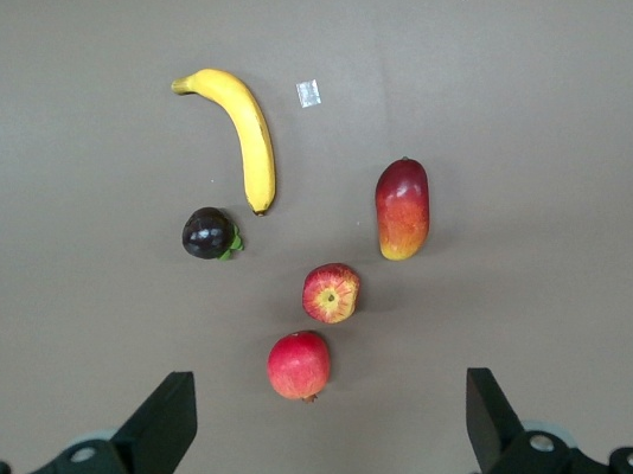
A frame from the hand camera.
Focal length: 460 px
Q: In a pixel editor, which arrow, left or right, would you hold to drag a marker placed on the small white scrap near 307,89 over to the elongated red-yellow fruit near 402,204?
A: Right.
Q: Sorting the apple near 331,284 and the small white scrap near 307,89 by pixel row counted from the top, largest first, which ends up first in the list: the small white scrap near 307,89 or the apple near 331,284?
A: The apple.
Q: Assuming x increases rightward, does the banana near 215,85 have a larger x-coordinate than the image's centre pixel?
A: No.
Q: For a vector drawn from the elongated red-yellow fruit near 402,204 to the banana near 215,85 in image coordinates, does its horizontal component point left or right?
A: Left.
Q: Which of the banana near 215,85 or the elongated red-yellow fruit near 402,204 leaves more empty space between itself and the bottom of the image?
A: The banana.
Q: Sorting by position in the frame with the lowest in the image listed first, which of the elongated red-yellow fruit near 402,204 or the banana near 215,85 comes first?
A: The elongated red-yellow fruit.
